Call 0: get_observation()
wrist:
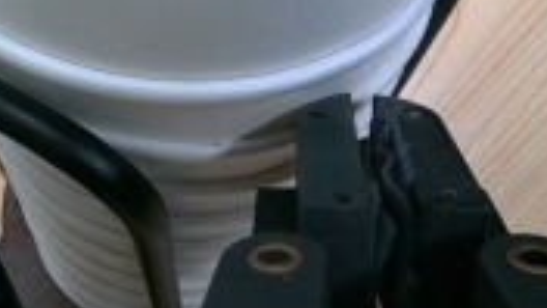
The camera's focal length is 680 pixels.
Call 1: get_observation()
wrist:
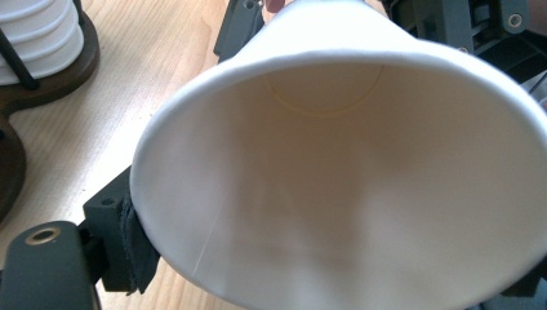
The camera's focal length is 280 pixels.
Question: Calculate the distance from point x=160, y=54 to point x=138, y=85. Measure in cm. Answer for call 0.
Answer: 0.6

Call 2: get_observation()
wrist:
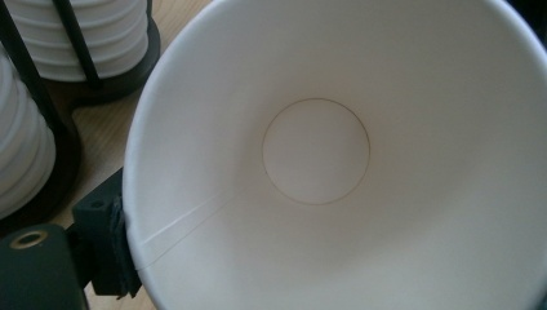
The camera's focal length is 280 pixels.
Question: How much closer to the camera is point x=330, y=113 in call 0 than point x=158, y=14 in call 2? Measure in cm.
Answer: 14.1

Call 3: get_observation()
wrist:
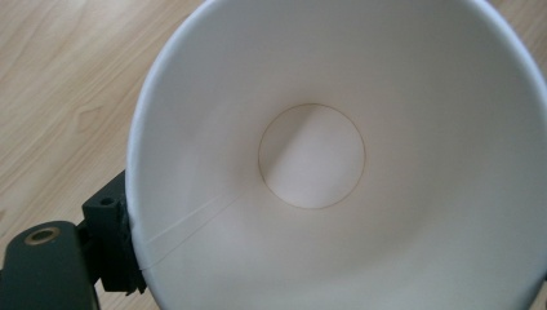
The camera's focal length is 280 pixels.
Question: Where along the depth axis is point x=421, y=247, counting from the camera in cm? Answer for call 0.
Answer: 8.1

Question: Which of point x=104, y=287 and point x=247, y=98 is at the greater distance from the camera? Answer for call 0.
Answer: point x=104, y=287

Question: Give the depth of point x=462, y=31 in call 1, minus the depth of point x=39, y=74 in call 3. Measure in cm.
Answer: -8.4

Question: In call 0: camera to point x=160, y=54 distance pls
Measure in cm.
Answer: 8.2

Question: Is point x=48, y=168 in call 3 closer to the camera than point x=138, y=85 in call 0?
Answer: no

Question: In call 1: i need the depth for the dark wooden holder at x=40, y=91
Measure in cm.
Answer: 17.3

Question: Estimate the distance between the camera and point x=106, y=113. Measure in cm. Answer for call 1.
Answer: 19.3

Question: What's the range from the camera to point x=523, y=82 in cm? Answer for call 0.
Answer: 27.6

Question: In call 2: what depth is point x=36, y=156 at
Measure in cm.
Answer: 13.5

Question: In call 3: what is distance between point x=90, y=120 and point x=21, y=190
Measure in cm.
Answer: 5.8

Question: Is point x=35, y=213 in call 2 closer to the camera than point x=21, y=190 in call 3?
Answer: yes

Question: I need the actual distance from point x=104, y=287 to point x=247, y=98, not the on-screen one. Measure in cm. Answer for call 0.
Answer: 9.8

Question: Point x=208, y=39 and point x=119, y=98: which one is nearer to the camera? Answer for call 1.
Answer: point x=119, y=98

